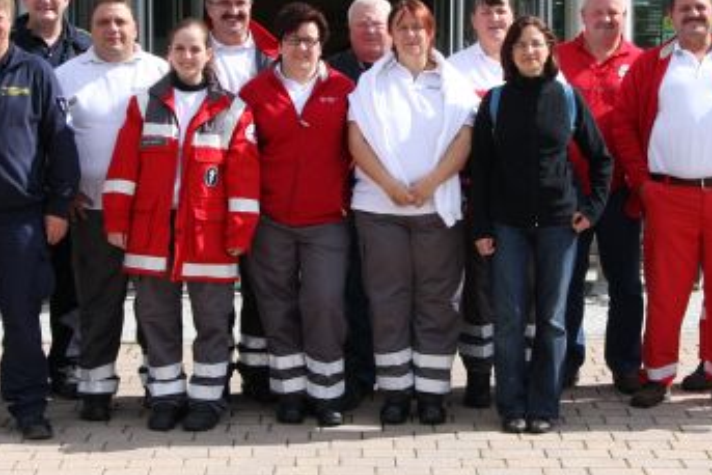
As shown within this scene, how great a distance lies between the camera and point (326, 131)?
261 inches

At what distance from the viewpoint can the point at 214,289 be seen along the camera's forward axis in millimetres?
6629

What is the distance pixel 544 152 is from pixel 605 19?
988 millimetres

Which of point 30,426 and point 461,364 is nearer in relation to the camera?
point 30,426

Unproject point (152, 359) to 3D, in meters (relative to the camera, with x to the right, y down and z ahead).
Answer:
(-0.85, 0.51, 6.74)

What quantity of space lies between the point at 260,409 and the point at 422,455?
107 cm

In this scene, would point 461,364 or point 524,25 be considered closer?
point 524,25

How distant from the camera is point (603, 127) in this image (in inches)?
279

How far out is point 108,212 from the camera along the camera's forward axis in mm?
6511

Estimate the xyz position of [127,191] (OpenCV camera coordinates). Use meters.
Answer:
(-0.92, -0.18, 6.48)

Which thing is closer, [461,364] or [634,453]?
[634,453]

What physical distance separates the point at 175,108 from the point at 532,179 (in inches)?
58.2

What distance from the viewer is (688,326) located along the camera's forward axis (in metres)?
8.94

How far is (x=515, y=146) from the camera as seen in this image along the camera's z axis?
6.48 metres

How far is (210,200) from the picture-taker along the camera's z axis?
21.3ft

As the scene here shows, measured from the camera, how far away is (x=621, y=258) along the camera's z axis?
722cm

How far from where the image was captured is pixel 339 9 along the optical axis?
13336mm

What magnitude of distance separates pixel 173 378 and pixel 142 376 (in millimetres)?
534

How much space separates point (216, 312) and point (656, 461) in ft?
6.22

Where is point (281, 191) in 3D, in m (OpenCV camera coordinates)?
(-0.31, -0.19, 6.62)

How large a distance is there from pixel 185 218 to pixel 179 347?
0.62 metres
